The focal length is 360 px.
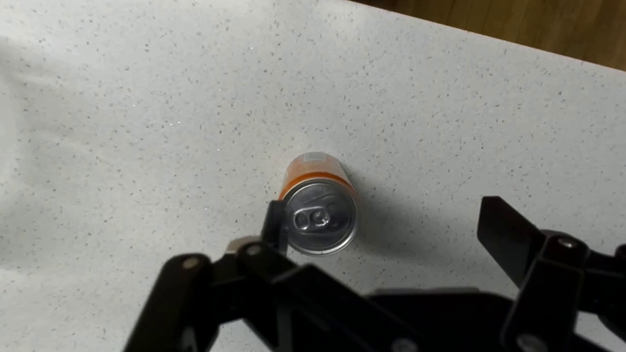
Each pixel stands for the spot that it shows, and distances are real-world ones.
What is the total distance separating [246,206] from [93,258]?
0.154 m

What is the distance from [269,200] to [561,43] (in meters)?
1.281

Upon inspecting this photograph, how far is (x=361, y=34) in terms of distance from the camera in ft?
1.013

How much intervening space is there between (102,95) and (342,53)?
210mm

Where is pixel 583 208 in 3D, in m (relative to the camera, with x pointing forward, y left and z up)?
(0.349, -0.261, -0.030)

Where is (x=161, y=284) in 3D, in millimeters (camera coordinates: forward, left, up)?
(99, 42, -30)

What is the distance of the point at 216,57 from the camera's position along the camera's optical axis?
308 mm

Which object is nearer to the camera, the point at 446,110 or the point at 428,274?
the point at 446,110

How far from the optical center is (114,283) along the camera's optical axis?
0.346 m

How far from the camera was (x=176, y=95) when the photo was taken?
313 mm

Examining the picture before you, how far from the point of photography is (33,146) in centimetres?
31.7

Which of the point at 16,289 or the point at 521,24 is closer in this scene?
the point at 16,289

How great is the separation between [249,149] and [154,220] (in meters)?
0.112

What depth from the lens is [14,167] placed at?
320 millimetres

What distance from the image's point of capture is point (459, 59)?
316mm

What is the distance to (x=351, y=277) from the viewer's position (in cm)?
35.4

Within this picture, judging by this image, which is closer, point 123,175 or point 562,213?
point 123,175

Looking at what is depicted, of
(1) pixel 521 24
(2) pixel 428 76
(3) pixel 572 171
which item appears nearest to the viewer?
(2) pixel 428 76

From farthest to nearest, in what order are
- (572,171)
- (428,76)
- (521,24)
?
(521,24) > (572,171) > (428,76)

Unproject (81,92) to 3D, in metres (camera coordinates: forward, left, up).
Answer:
(0.309, 0.201, 0.073)

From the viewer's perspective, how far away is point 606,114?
331mm

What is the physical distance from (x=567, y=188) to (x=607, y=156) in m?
0.046

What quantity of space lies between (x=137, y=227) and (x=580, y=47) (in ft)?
4.658
